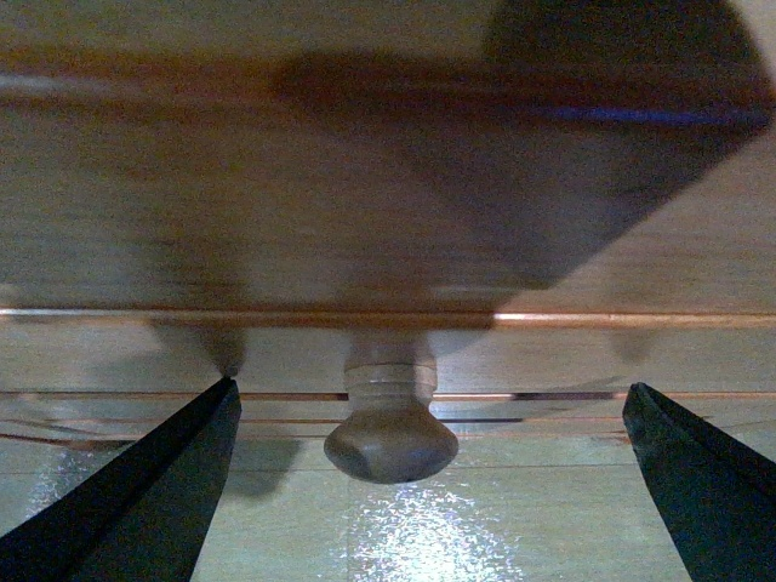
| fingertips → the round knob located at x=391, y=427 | 1.2 centimeters |
